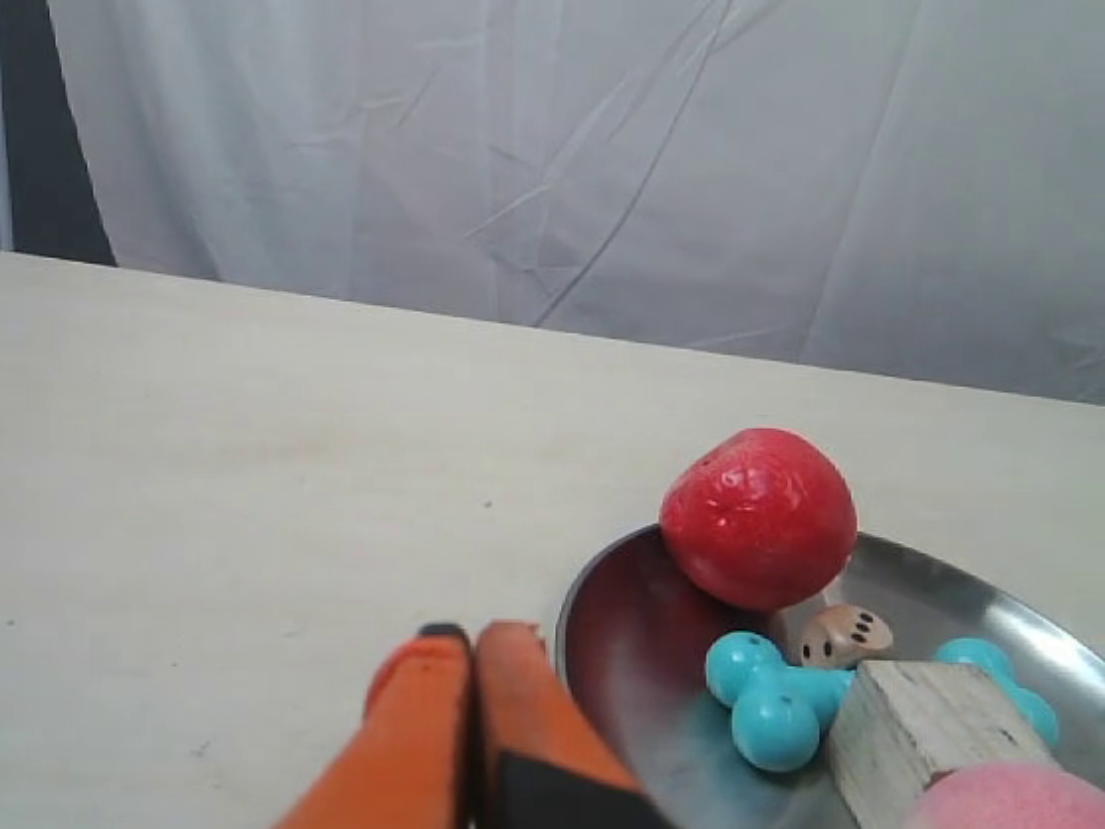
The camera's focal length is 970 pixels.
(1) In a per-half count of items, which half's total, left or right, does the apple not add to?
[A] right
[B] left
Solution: [B]
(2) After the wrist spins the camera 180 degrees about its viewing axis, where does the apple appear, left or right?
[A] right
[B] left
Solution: [B]
